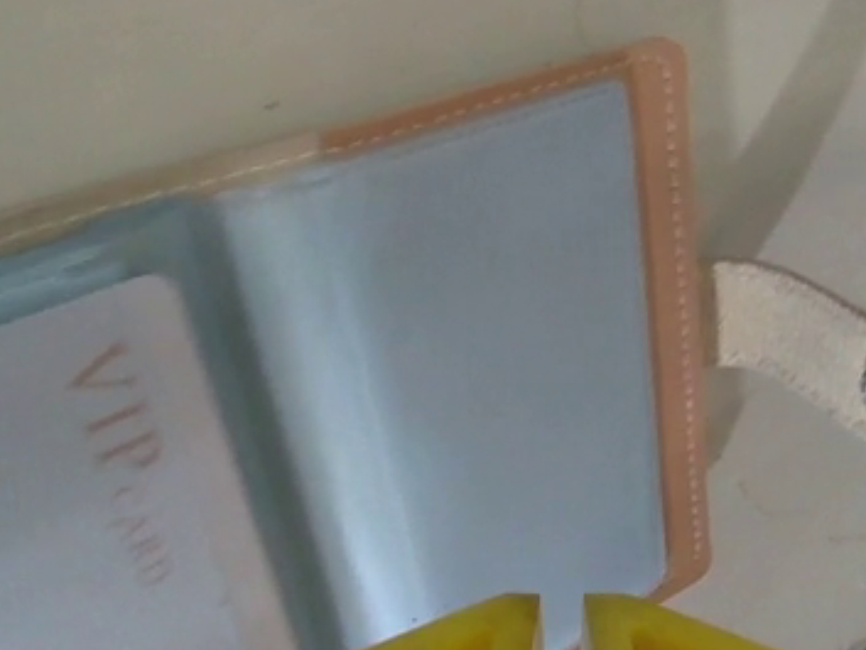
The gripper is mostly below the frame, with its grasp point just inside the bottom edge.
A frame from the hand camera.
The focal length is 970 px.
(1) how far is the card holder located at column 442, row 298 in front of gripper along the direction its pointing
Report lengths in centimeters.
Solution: roughly 4.5 cm
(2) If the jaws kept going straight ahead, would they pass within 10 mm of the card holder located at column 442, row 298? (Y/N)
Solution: N
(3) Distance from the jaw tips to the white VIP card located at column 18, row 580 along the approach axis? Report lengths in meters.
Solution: roughly 0.008 m
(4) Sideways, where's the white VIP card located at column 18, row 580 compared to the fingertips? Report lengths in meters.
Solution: left 0.058 m
